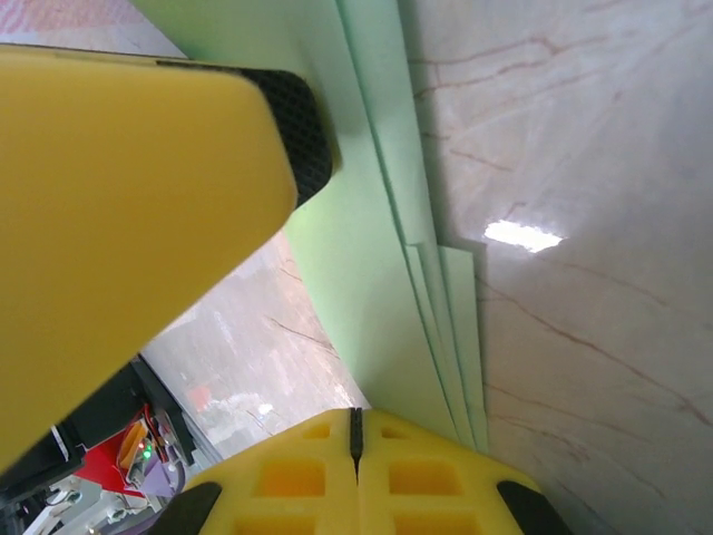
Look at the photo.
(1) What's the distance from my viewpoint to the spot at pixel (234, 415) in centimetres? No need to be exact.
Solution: approx. 20 centimetres
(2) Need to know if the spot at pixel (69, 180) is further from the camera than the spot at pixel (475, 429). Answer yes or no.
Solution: no
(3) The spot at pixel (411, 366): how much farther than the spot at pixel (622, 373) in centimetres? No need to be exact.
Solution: approx. 3 centimetres
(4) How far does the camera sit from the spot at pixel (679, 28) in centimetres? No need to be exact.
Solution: approx. 3 centimetres
